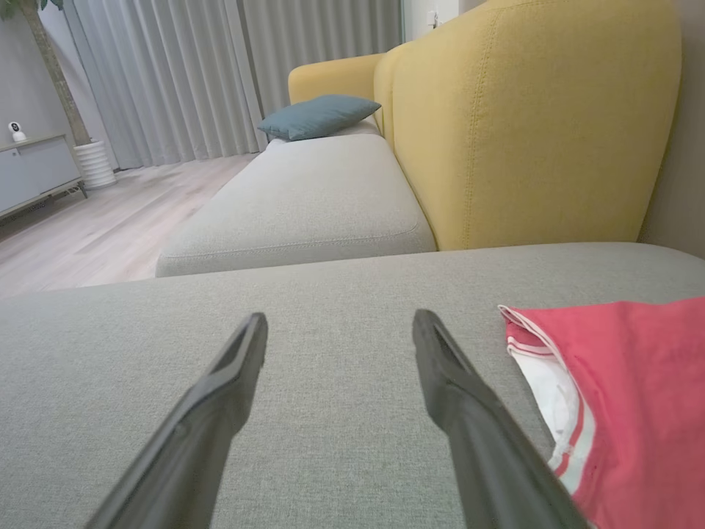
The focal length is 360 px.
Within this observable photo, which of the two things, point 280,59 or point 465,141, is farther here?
point 280,59

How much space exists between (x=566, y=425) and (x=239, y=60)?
12.953 feet

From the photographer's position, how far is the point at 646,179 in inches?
21.96

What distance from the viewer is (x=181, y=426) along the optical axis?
0.213 feet

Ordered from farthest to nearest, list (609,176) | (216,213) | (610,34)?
(216,213) → (609,176) → (610,34)

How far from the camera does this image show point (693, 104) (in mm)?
506

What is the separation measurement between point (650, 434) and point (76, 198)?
371.2 cm

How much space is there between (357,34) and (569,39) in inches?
133.44

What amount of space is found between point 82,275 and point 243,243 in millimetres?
1228

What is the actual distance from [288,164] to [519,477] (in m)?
1.15

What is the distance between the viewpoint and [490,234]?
60.2 centimetres

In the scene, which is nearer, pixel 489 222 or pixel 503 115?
pixel 503 115

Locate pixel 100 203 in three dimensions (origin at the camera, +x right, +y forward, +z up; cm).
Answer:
(-186.6, 260.8, 45.8)

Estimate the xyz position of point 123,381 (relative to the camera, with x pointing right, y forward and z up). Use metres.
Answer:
(-0.206, 0.307, -0.105)

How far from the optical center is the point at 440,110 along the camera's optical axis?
65.7 centimetres

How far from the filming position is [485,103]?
52.6 centimetres

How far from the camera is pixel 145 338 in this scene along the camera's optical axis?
362 mm

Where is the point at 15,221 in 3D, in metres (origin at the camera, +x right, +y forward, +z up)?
(-2.429, 2.456, 0.318)

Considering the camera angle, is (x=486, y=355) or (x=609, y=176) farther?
(x=609, y=176)

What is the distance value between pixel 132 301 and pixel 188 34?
378.5 centimetres

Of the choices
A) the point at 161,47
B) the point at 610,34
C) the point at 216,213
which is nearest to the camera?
the point at 610,34

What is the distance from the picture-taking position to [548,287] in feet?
1.25

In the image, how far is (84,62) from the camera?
3.40m
